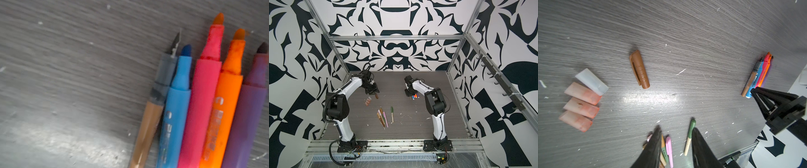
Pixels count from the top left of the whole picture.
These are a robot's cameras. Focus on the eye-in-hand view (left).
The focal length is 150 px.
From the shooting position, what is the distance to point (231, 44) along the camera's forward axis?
9.8 centimetres

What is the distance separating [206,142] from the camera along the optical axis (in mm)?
102

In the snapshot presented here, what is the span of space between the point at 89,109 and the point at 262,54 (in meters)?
0.121

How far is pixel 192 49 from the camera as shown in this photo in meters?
0.106

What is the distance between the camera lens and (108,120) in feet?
0.373

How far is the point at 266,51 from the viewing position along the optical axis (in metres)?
0.098

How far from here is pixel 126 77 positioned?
10.9 cm

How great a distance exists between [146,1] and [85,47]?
0.049 metres

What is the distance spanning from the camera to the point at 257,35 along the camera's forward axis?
105 mm

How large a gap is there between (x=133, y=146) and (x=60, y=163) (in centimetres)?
5.8

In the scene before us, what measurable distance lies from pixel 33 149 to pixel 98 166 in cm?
5.1

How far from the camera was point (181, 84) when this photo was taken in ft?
0.322

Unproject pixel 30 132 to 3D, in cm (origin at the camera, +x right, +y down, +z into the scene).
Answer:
(-7.8, 3.4, 11.5)

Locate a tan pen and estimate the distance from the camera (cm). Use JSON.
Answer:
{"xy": [145, 130], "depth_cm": 10.5}

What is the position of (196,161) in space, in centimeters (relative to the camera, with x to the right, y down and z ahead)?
(4.3, 5.0, 10.4)
